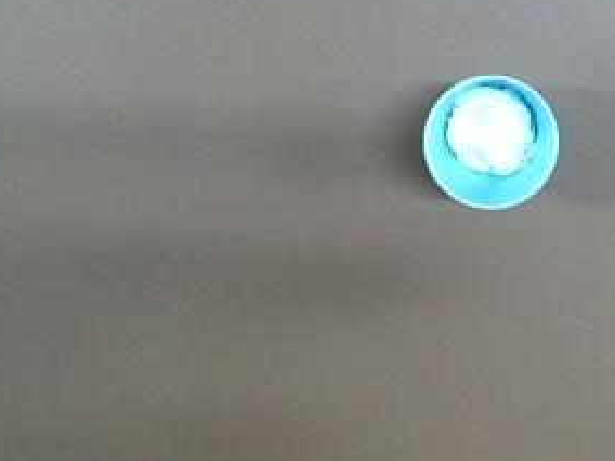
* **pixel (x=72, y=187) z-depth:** 24.4 inches
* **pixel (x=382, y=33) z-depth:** 21.5 inches
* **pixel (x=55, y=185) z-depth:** 24.5 inches
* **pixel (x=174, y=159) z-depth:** 23.5 inches
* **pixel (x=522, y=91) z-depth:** 20.2 inches
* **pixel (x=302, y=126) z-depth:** 22.6 inches
